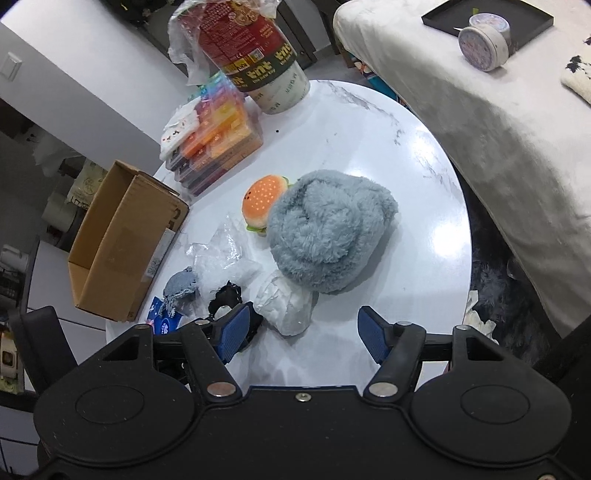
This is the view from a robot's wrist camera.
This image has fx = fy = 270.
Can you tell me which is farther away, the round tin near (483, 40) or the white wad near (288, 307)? the round tin
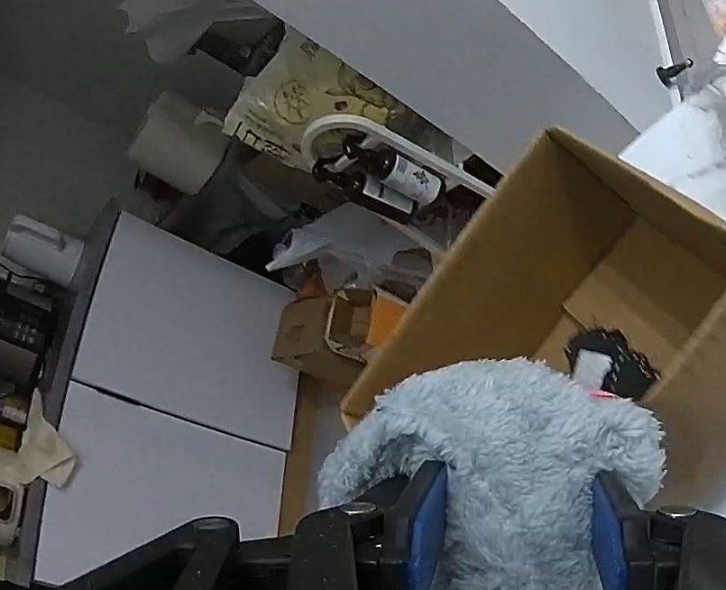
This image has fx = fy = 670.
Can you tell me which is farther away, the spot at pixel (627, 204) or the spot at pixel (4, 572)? the spot at pixel (4, 572)
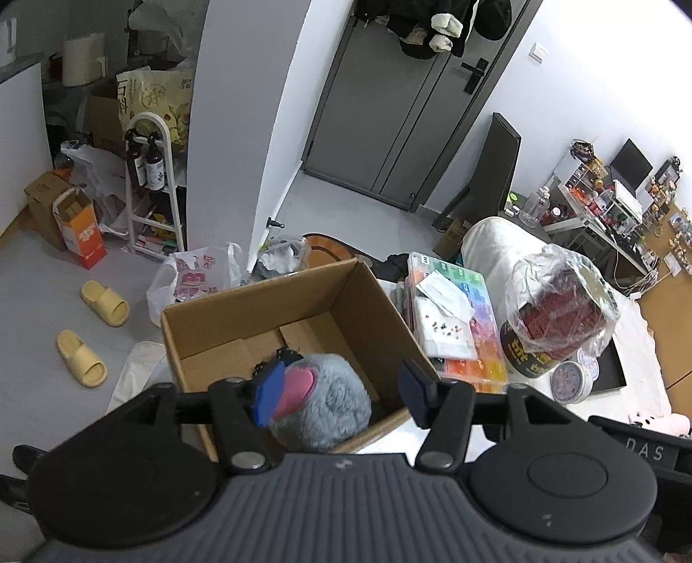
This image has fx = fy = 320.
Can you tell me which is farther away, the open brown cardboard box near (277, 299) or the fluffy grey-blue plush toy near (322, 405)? the open brown cardboard box
